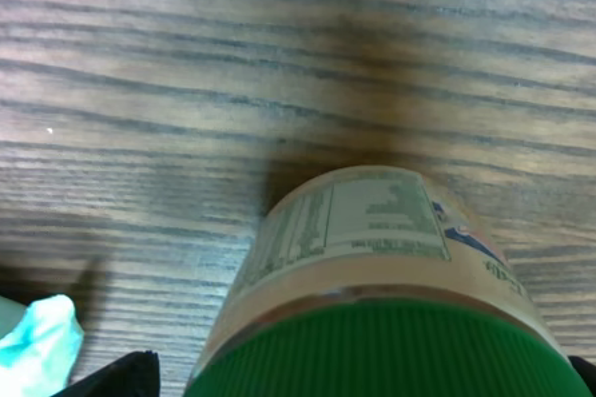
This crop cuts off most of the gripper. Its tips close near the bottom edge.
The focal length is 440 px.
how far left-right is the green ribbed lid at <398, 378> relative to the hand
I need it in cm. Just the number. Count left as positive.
-0.6

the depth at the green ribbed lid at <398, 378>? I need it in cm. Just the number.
5.5

